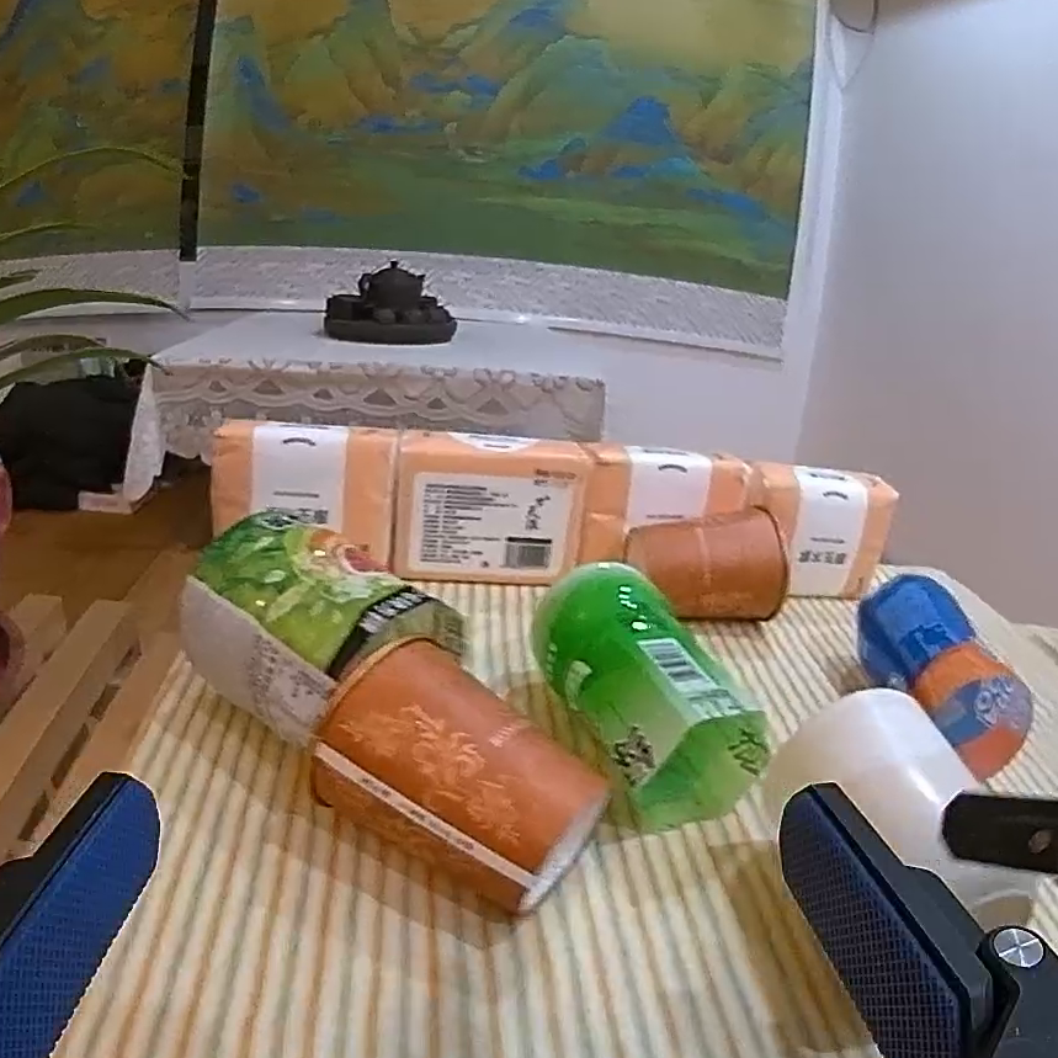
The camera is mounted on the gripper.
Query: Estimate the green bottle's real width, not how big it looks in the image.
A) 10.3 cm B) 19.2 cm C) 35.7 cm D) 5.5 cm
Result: D) 5.5 cm
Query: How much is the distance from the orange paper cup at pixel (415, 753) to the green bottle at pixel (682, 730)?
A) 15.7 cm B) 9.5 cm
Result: B) 9.5 cm
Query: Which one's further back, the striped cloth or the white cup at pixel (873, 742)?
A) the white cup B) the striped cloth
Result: A) the white cup
